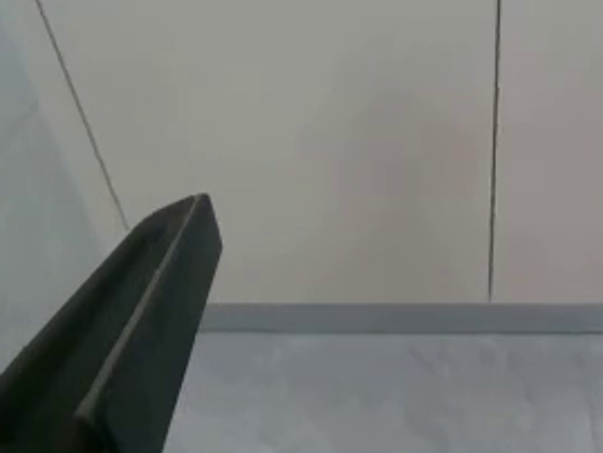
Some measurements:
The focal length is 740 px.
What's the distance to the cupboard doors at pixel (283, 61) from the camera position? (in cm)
roughly 66.3 cm

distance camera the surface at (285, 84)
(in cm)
roughly 67.9 cm

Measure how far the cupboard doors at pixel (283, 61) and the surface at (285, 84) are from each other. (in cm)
roughly 2.3 cm

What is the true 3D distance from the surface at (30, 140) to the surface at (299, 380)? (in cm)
roughly 42.0 cm

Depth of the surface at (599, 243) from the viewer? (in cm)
roughly 75.6 cm

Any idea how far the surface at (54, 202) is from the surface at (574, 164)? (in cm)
roughly 50.9 cm

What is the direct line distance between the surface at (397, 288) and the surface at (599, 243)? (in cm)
roughly 23.5 cm

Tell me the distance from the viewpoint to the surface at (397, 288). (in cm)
roughly 84.0 cm

